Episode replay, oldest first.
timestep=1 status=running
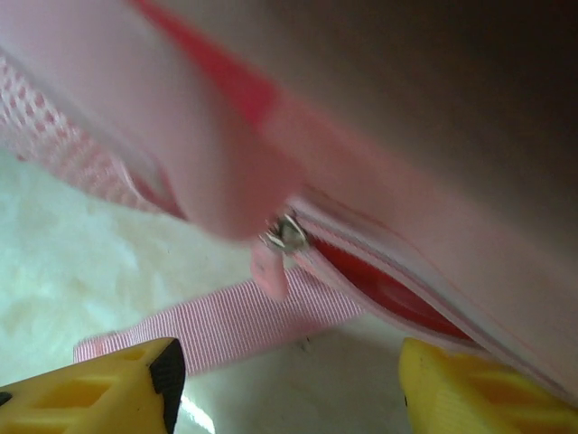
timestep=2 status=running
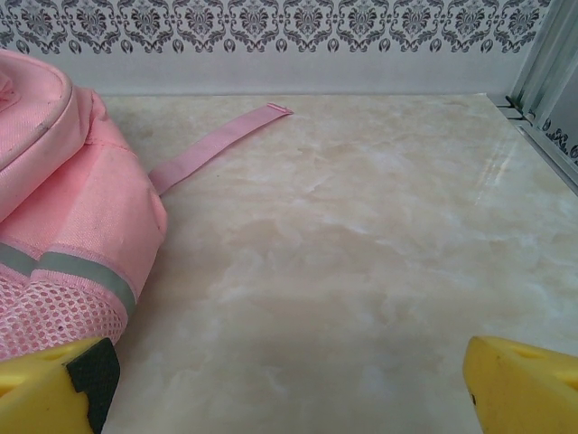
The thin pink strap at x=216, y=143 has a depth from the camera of 331 millimeters.
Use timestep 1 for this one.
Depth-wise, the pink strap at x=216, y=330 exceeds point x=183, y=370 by 35 millimeters.
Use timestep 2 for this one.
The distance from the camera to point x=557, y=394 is 63 millimeters.
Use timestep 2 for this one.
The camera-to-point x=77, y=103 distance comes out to 208 millimeters.
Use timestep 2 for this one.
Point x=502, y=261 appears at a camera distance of 233 millimeters.
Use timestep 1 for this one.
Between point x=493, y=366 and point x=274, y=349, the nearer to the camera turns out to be point x=493, y=366.
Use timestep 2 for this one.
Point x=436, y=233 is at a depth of 252 millimeters.
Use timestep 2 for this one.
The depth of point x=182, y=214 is 266 millimeters.
